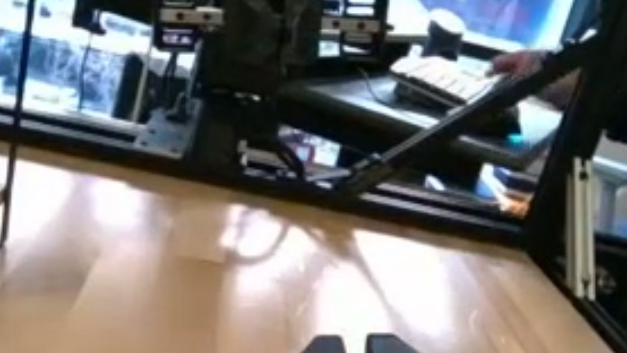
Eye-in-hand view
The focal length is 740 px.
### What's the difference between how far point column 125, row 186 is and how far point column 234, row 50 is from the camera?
117 millimeters

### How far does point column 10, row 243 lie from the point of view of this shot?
511 millimeters

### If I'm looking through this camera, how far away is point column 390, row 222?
776 millimeters

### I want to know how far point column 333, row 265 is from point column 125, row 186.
210 millimeters

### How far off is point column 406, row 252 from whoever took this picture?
704 millimeters

